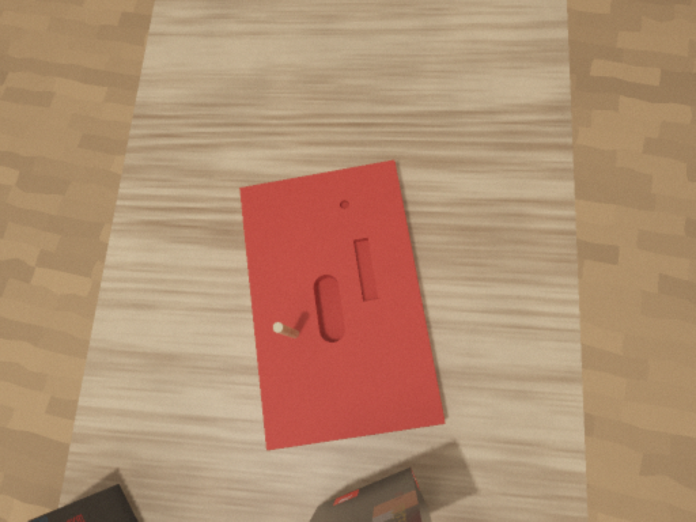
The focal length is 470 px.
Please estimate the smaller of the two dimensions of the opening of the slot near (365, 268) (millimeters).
Around 9 millimeters.
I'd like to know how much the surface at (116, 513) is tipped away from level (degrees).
Around 90 degrees.
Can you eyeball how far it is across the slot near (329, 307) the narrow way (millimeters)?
Around 15 millimeters.
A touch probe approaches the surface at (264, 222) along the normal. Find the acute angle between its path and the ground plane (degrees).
Around 90 degrees.
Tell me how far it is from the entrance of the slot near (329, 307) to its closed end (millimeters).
Around 12 millimeters.
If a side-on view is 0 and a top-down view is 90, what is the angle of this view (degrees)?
Around 76 degrees.
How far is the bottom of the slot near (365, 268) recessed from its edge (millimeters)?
Around 6 millimeters.
